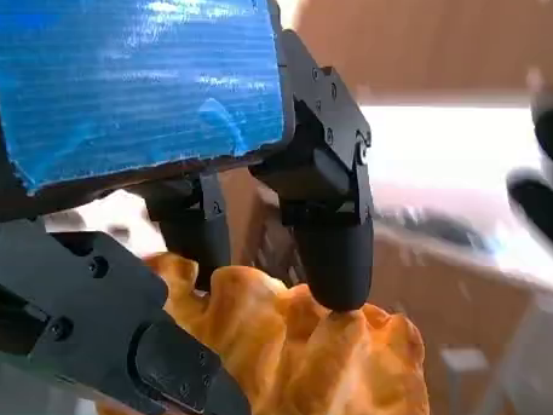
Prompt: Is pixel (x=495, y=330) at less than 2 m from the camera?
Response: yep

Prompt: Please report the distance between the lens and pixel (x=453, y=243). I need it in m. Leave out the unit.
Response: 2.07

Prompt: Depth reading at pixel (x=424, y=116), in m? Leave out the unit.
Response: 2.47

Prompt: Of pixel (x=510, y=292) and pixel (x=366, y=78), which sits deeper in the scene?
Response: pixel (x=366, y=78)

Prompt: Say the depth of pixel (x=418, y=128). I need it in m. Leave out the unit.
Response: 2.50

Prompt: What's the z-distance of pixel (x=542, y=59) from the camera, in m? Leave out the unit.
Response: 1.79

